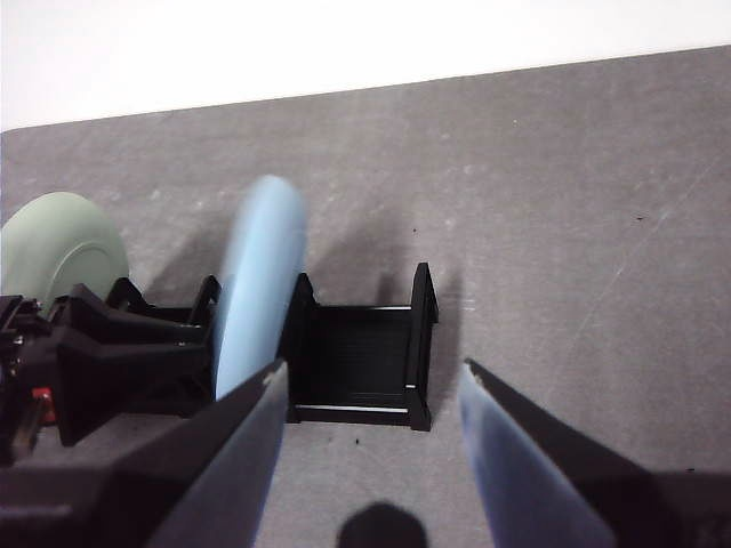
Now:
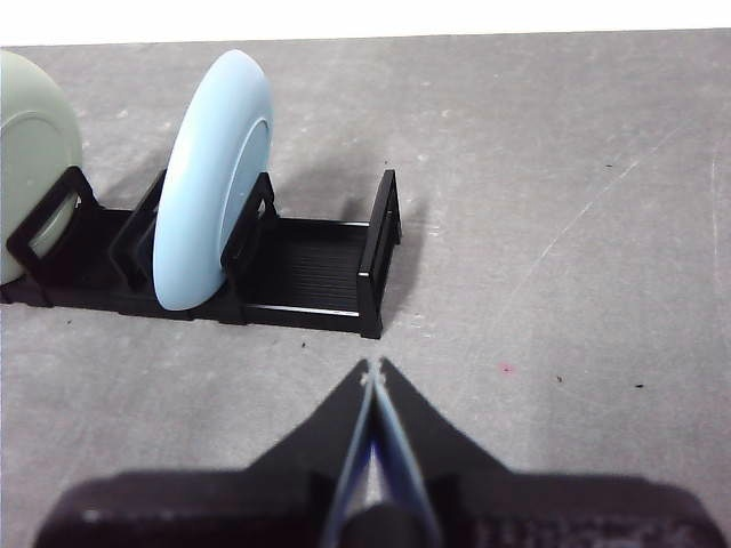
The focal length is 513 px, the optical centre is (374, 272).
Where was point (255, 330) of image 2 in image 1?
[309, 428]
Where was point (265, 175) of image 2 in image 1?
[304, 275]
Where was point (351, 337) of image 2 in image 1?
[401, 430]
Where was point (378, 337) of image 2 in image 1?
[428, 429]
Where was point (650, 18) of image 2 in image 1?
[668, 40]
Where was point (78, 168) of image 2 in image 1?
[126, 278]
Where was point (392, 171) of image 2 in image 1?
[425, 264]
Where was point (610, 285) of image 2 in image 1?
[653, 358]
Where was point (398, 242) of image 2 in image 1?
[435, 321]
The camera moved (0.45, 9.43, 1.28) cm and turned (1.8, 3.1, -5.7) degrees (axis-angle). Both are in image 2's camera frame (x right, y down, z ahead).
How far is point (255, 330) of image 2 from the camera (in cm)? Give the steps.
In image 1: (309, 428)
Lens distortion: small
With the camera's turn undone = (309, 428) rotated by (-1.8, -3.1, 5.7) degrees = (263, 438)
Parallax in y = 438 - 330 = 108 px
Pixels from centre = 438 - 272 = 166 px
Depth = (focal length * move down - pixels from centre * move ahead) / parallax = (513 * 9.43 - 166 * 1.28) / 108 = (4837.59 - 212.48) / 108 = 4625.11 / 108 = 42.8 cm
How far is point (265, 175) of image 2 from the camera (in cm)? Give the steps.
In image 1: (304, 275)
Lens distortion: small
With the camera's turn undone = (304, 275) rotated by (-1.8, -3.1, 5.7) degrees = (275, 283)
Parallax in y = 283 - 175 = 108 px
Pixels from centre = 283 - 272 = 11 px
Depth = (focal length * move down - pixels from centre * move ahead) / parallax = (513 * 9.43 - 11 * 1.28) / 108 = (4837.59 - 14.08) / 108 = 4823.51 / 108 = 44.7 cm
